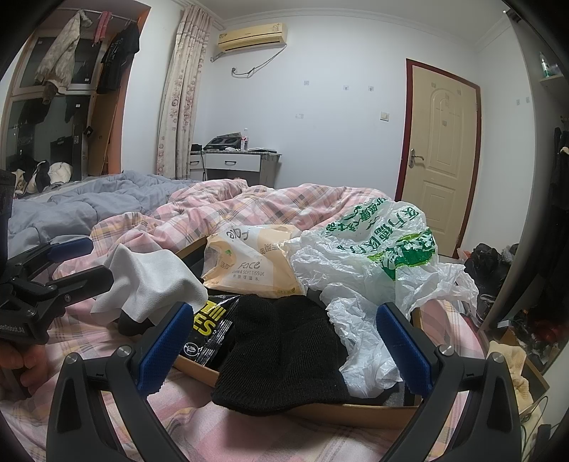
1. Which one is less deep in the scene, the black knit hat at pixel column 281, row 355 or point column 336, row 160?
The black knit hat at pixel column 281, row 355
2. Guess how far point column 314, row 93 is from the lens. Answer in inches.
71.7 inches
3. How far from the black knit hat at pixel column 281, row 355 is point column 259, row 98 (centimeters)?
247.8 centimeters
